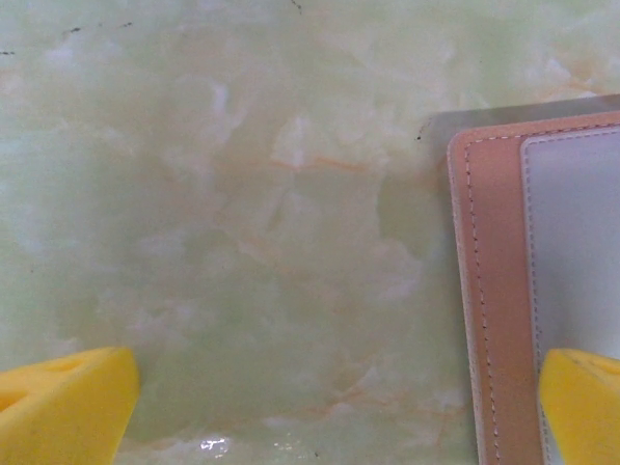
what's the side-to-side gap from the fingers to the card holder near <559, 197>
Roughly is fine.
5 centimetres to the right
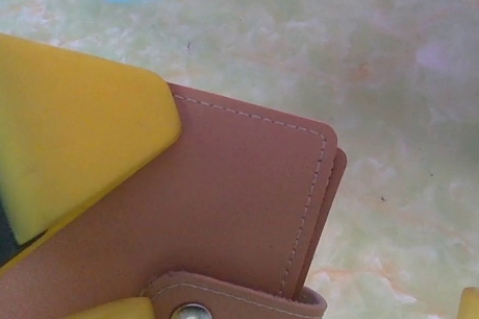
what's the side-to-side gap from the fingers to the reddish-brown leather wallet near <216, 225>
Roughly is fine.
2 centimetres to the left
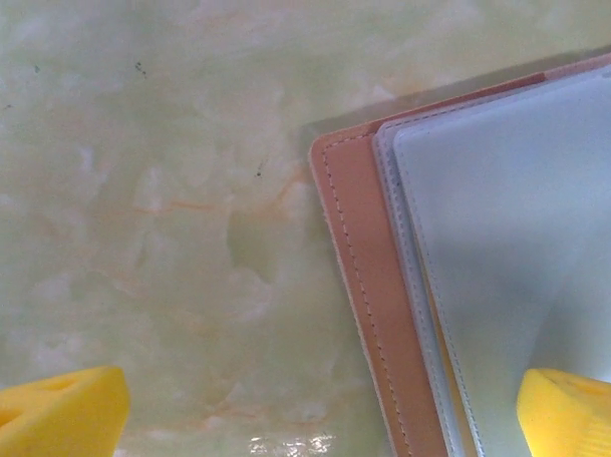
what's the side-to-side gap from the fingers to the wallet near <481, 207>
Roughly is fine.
4 centimetres to the right
